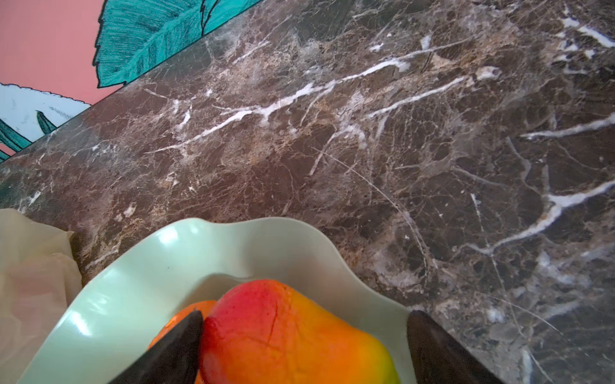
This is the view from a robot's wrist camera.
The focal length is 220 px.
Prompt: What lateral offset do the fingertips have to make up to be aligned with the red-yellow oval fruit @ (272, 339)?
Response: 1.2 centimetres left

